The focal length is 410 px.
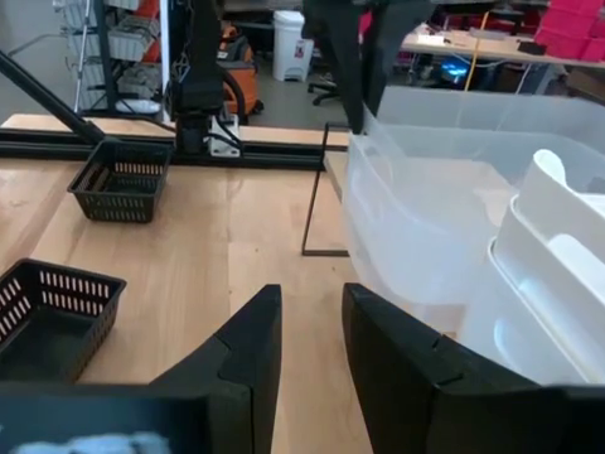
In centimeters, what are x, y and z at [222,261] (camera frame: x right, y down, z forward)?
(-10.0, 4.3, 50.3)

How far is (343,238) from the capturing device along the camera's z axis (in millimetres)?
580

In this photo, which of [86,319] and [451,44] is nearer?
[86,319]

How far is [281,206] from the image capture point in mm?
628

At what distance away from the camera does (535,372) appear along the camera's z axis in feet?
0.524

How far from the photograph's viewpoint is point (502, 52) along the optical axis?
8.160 ft

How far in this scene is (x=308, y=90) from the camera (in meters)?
3.988

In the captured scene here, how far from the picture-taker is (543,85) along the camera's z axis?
10.401 ft

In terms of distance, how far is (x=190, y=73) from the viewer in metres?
0.589

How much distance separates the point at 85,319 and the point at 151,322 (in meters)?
0.066

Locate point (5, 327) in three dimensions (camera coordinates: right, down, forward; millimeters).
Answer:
(-277, 93, 359)

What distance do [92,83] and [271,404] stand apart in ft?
10.124

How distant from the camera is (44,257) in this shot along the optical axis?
1.512 ft

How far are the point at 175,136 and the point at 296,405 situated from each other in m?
0.490

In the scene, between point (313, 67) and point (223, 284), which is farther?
point (313, 67)

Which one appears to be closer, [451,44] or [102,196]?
[102,196]

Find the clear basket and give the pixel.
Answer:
(432, 213)

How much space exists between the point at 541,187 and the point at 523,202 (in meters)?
0.011
